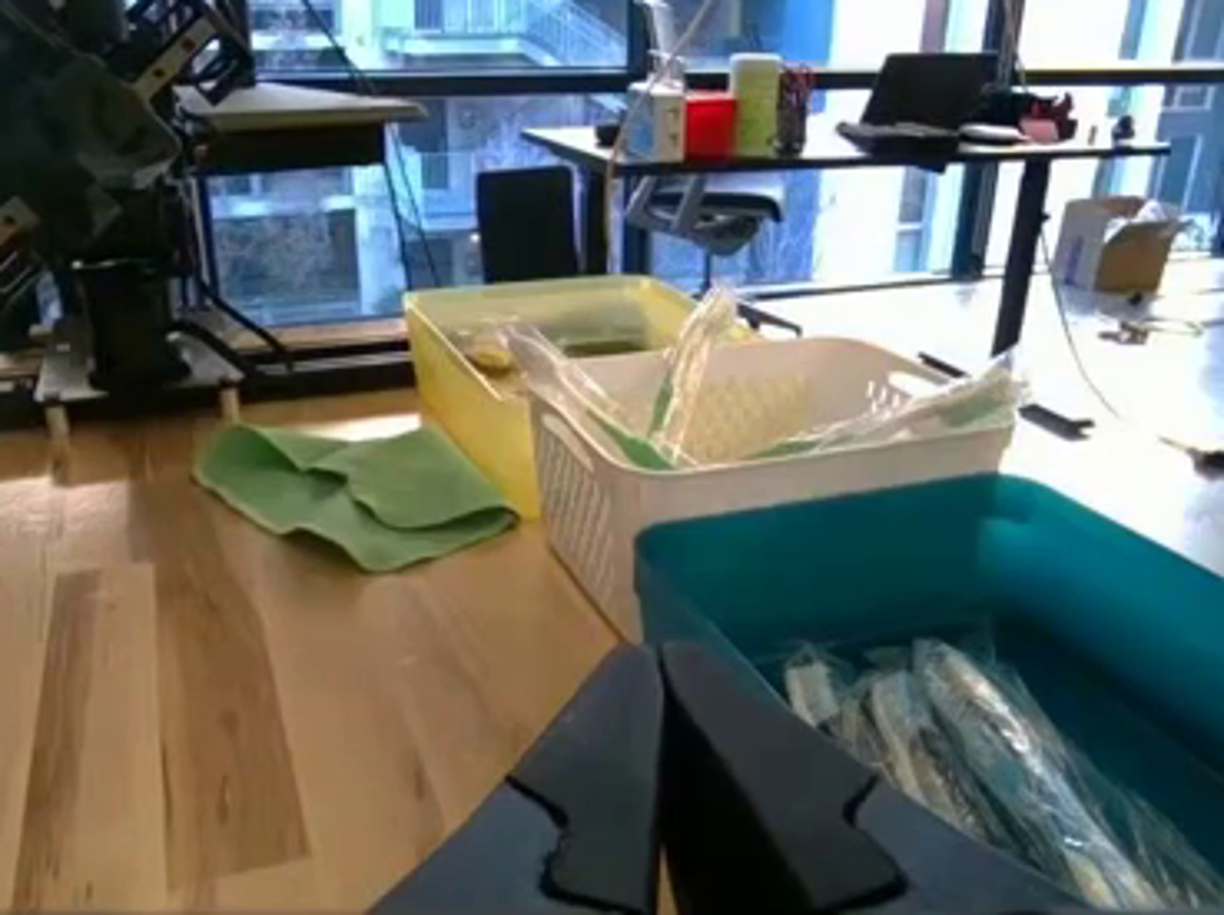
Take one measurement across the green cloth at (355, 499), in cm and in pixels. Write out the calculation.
Actual size: about 15.3 cm
Edges: (223, 497), (501, 502)
Size in pixels = sqrt((501 - 223)^2 + (502 - 497)^2) = 278 px
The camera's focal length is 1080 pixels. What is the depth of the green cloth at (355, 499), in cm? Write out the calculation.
Depth = focal length * actual size / size in pixels = 1080 * 15.3 / 278 = 59.4 cm
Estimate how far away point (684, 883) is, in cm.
9.0
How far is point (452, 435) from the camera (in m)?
0.659
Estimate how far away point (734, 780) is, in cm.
7.5
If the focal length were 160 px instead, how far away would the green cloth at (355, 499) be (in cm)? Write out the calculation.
Depth = focal length * actual size / size in pixels = 160 * 15.3 / 278 = 8.8 cm
